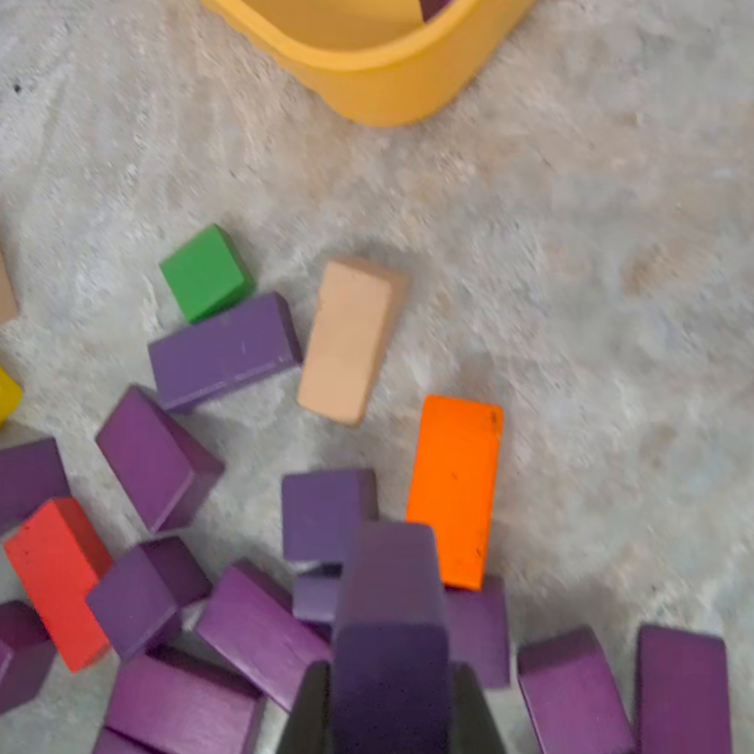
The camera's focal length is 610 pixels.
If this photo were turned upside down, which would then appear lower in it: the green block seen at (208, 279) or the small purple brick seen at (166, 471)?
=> The green block
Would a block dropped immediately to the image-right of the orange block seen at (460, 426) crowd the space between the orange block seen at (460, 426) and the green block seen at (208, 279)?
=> No
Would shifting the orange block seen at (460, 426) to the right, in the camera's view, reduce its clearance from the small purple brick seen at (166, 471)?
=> No
